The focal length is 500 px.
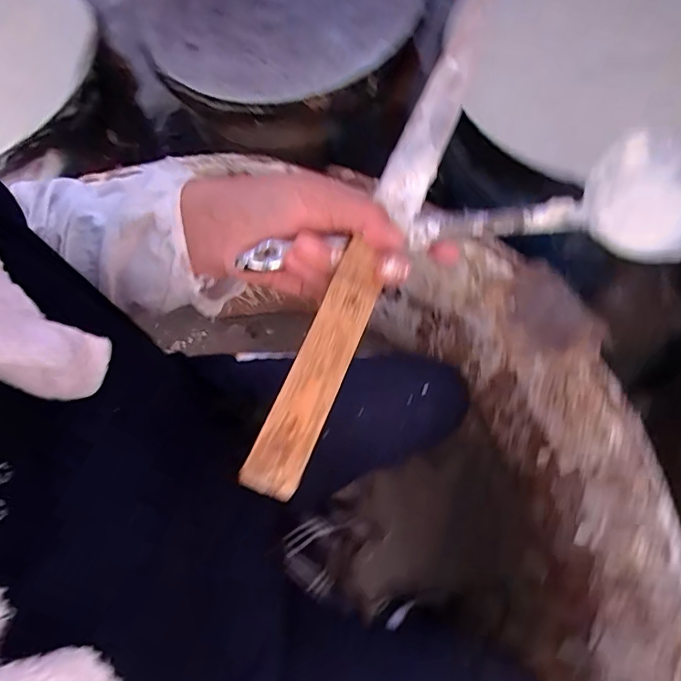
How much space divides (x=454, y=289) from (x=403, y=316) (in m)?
0.295

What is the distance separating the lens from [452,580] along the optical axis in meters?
1.045

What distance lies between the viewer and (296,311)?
1.268 meters

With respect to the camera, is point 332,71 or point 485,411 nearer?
point 332,71

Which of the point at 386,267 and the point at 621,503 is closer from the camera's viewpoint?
the point at 386,267

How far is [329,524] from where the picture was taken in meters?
0.584

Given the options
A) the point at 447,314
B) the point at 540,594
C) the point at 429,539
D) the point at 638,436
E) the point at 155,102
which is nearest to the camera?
the point at 638,436

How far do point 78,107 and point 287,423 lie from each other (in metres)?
0.735

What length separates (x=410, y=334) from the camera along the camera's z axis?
1.076 m

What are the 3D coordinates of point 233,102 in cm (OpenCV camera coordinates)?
(-14.7, -32.7, 68.4)

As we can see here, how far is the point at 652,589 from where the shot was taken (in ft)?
1.682

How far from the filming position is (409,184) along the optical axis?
31.3 centimetres

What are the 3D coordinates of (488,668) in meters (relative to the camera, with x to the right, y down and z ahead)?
(0.172, 0.380, 0.577)

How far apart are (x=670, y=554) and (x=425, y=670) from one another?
0.948 feet

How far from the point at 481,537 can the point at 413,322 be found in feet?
1.544

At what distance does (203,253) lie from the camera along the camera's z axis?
31.0 centimetres

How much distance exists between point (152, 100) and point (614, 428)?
1.551 metres

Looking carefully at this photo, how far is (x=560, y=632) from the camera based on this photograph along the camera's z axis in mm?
835

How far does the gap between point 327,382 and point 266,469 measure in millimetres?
52

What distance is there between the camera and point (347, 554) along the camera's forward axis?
665 millimetres

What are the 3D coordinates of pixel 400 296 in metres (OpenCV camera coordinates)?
(0.114, -0.084, 0.948)

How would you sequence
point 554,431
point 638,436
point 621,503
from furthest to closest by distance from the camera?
point 554,431
point 621,503
point 638,436

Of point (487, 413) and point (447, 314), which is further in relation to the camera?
point (487, 413)
